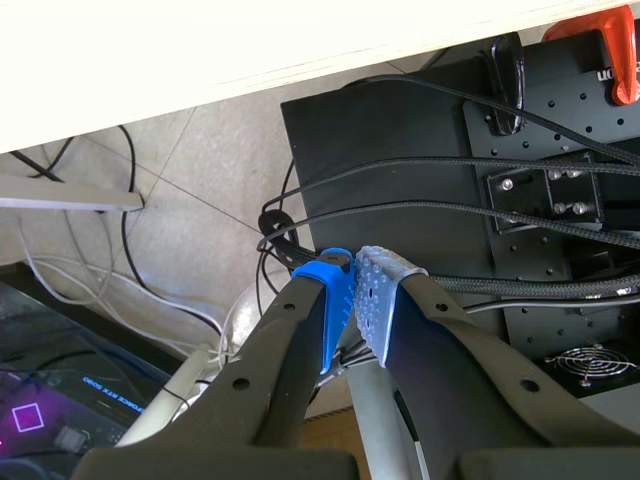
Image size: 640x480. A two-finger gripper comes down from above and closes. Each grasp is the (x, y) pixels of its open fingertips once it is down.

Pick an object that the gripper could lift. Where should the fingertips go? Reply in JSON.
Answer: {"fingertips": [[352, 152], [360, 188]]}

